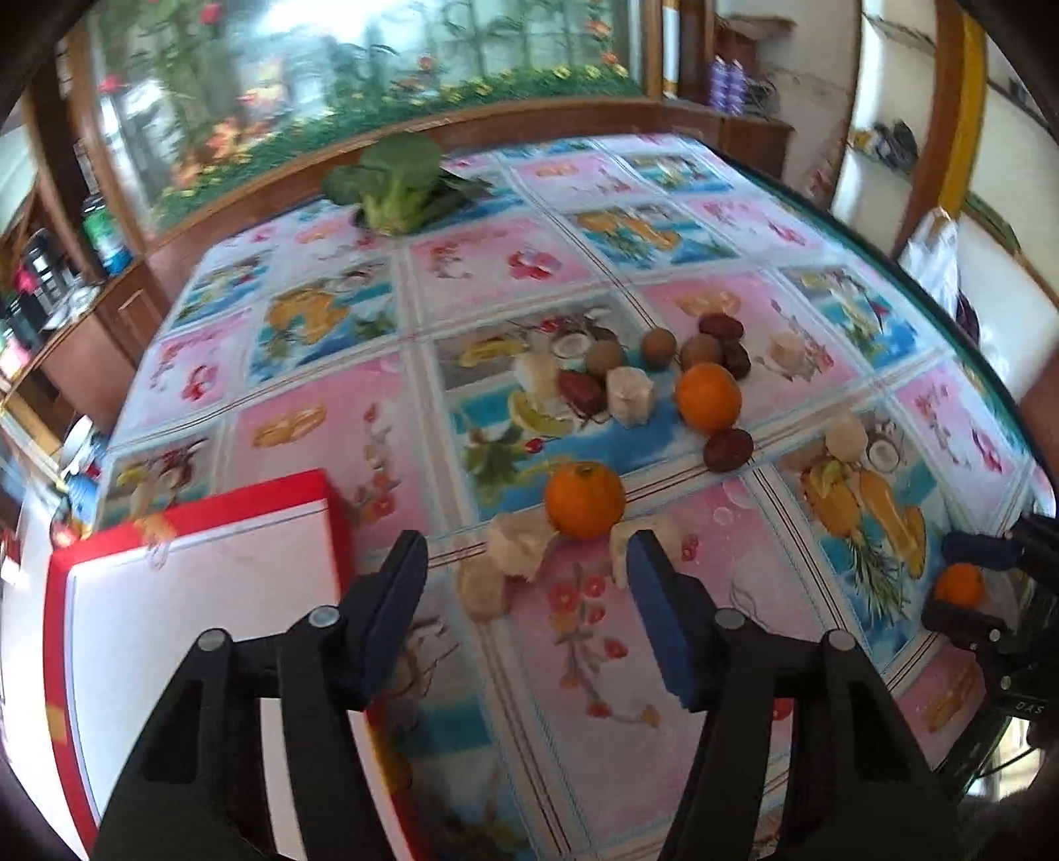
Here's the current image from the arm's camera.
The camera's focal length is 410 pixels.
Q: Can you tell whether the beige chunk at 520,542 is broader than 4 centimeters?
A: No B: Yes
A: A
